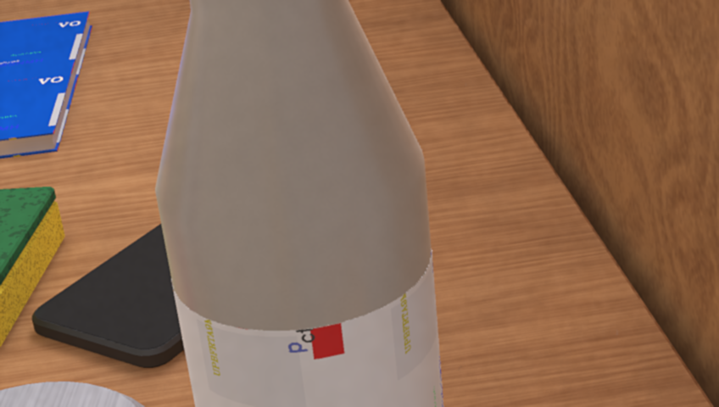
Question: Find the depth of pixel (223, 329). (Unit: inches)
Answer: The camera is 10.4 inches from pixel (223, 329).

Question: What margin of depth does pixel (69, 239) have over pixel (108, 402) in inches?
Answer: By about 7.0 inches.

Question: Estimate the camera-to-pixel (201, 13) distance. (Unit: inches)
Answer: Around 9.8 inches.

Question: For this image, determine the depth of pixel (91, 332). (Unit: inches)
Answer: Maybe 18.4 inches.

